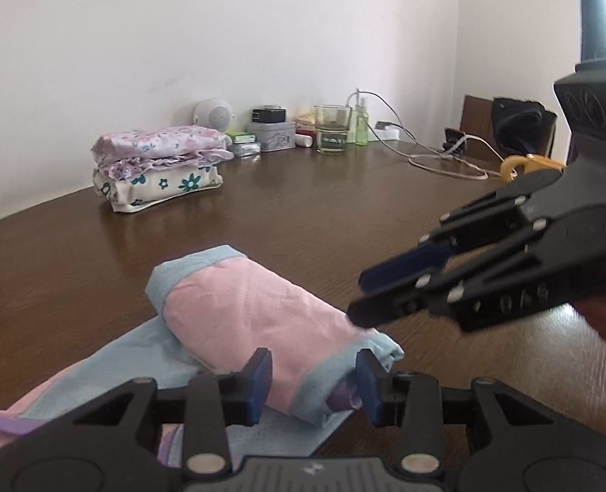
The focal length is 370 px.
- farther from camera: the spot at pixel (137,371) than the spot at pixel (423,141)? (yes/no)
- No.
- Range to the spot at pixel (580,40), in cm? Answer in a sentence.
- Along the camera's viewing axis, the spot at pixel (580,40) is 103.2cm out.
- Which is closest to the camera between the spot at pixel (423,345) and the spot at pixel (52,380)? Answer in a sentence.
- Comparing the spot at pixel (423,345) and the spot at pixel (52,380), the smaller distance from the camera belongs to the spot at pixel (52,380).
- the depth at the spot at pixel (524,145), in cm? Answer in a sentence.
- The spot at pixel (524,145) appears at a camera distance of 112.2cm.
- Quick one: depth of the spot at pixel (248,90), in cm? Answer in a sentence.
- Seen from the camera, the spot at pixel (248,90) lies at a depth of 80.5cm.
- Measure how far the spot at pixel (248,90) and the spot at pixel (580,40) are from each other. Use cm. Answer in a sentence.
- The estimated distance from the spot at pixel (580,40) to the spot at pixel (248,90) is 143.5cm.
